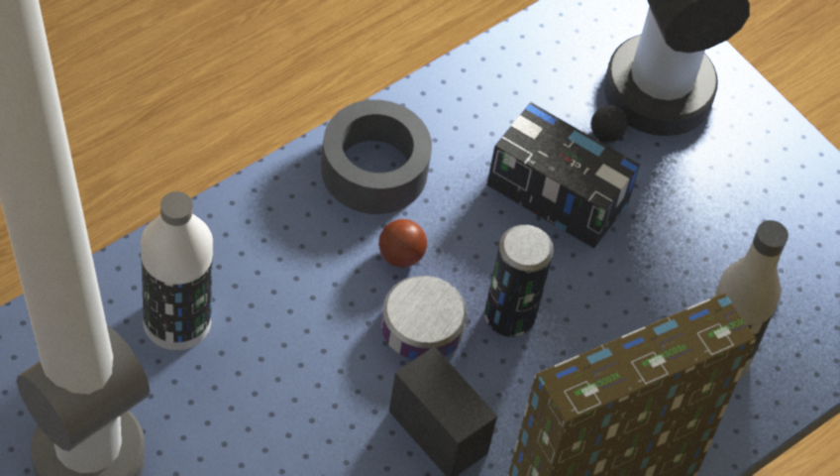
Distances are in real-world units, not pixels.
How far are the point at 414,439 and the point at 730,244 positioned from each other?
418 mm

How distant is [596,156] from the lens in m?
2.238

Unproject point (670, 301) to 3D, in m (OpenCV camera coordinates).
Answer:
(0.259, 0.066, 2.235)

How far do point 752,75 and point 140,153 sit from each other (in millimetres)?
990

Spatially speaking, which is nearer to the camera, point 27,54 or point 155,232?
point 27,54

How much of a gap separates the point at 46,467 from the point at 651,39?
772 mm

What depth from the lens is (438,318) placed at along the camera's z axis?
2.157 m

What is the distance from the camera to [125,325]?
2160mm

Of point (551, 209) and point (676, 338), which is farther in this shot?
point (551, 209)

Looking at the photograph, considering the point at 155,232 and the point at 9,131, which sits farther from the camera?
the point at 155,232

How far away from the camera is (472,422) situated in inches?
80.56

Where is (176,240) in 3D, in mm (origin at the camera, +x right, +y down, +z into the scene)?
(-227, 2, 2012)

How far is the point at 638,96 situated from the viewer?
7.658 ft

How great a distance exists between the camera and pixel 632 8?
8.030 ft

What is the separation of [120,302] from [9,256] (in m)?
0.793

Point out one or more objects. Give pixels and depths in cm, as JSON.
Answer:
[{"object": "can", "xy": [518, 281], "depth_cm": 210.1}]

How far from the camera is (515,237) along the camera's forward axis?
2.099m

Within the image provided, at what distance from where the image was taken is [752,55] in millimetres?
3235
